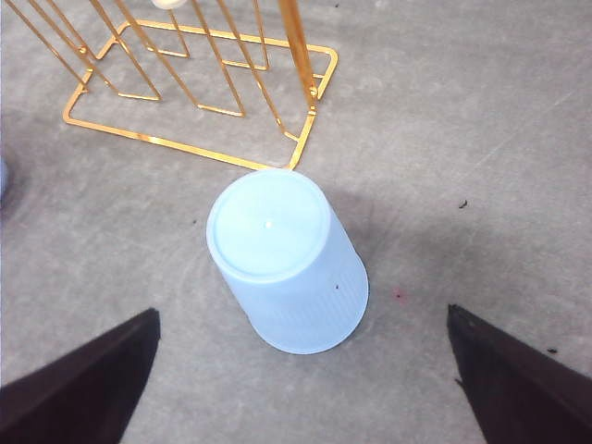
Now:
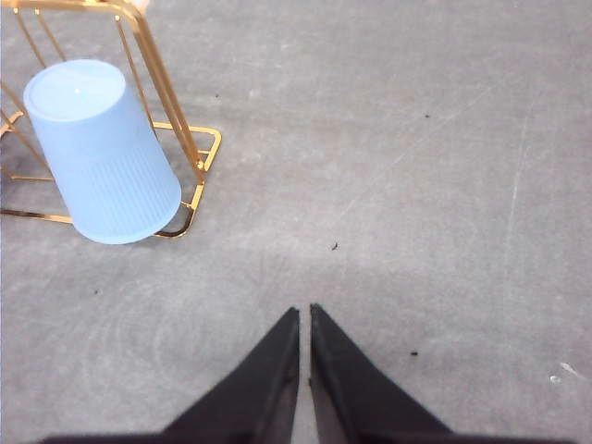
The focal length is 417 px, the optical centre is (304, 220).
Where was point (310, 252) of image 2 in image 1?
[431, 208]
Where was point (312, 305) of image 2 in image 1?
[427, 272]
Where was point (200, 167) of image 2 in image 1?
[313, 95]
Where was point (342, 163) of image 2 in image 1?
[485, 99]
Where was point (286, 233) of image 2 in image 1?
[403, 181]
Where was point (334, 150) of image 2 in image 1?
[476, 81]
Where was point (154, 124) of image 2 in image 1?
[266, 40]
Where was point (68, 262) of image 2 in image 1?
[169, 186]
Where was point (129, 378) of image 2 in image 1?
[220, 318]
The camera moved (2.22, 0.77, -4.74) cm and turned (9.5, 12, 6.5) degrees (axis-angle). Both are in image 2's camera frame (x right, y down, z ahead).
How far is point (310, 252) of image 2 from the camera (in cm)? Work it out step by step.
In image 1: (431, 208)
Lens distortion: small
Without the rotation = (431, 208) rotated by (-9.5, -12, -6.5) degrees = (342, 268)
Shift in x = 342 - 310 = 32 px
Pixels from centre = 342 - 304 = 38 px
Depth = (focal length · move right - pixels from centre · move ahead) / shift = (417 · 2.22 - 38 · (-4.74)) / 32 = (925.74 - (-180.12)) / 32 = 1105.86 / 32 = 34.6 cm
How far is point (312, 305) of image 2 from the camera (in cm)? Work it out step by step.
In image 1: (427, 272)
Lens distortion: small
Without the rotation = (427, 272) rotated by (-9.5, -12, -6.5) degrees = (348, 331)
Shift in x = 348 - 312 = 36 px
Pixels from centre = 348 - 304 = 44 px
Depth = (focal length · move right - pixels from centre · move ahead) / shift = (417 · 2.22 - 44 · (-4.74)) / 36 = (925.74 - (-208.56)) / 36 = 1134.3 / 36 = 31.5 cm
